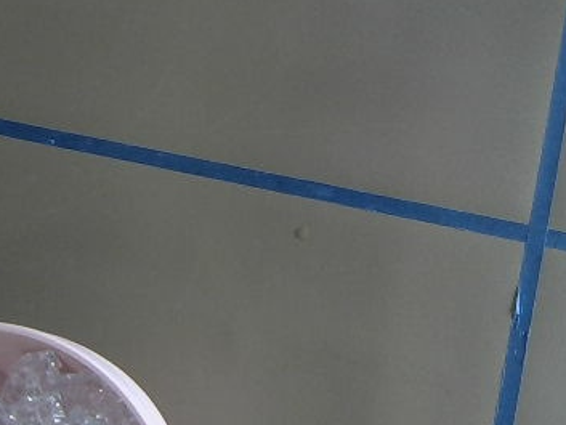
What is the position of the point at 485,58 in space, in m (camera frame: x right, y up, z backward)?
(0.118, 0.089, -0.420)

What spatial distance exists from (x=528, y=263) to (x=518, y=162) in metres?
0.057

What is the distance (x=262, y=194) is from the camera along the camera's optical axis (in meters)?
0.436

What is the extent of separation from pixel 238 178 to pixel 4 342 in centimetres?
15.0

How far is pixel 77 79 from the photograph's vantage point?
0.459 meters

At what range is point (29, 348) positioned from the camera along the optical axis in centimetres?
40.3

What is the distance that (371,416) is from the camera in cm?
41.7

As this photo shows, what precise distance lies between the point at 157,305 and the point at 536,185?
0.745ft

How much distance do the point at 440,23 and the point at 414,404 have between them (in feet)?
0.715

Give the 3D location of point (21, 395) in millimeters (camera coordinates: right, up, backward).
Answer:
(-136, -95, -408)

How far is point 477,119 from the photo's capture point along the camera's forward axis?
418mm

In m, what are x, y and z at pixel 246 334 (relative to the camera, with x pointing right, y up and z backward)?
(-0.021, -0.069, -0.431)

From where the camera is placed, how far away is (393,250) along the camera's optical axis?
0.421 metres

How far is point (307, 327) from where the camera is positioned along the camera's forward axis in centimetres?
42.6

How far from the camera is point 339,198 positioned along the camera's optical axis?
0.428 meters

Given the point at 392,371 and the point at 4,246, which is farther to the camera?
the point at 4,246

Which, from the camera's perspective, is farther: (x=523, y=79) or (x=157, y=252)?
(x=157, y=252)

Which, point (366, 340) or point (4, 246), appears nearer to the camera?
point (366, 340)

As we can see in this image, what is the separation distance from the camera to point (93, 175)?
17.82 inches

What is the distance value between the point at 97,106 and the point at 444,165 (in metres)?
0.212
